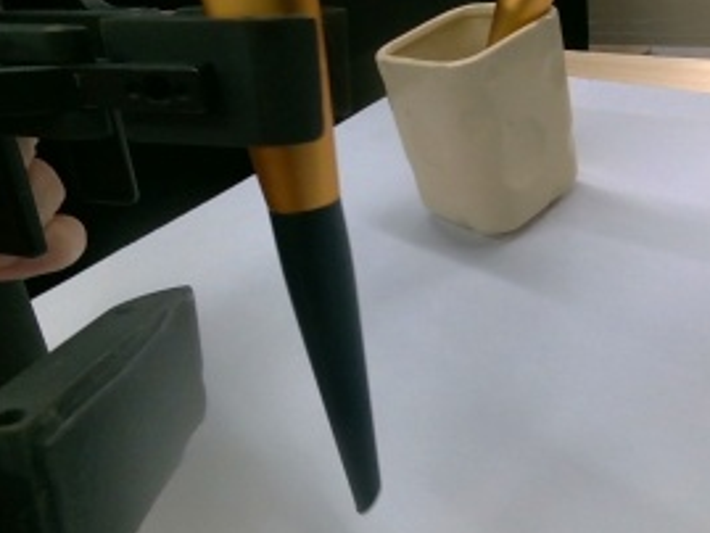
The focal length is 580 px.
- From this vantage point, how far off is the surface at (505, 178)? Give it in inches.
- 11.9 in
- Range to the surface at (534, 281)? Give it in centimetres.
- 29.0 cm
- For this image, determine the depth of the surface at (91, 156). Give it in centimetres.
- 15.6 cm
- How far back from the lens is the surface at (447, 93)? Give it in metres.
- 0.275 m
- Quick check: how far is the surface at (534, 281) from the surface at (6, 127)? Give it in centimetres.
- 24.0 cm
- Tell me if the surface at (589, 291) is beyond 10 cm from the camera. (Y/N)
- Y
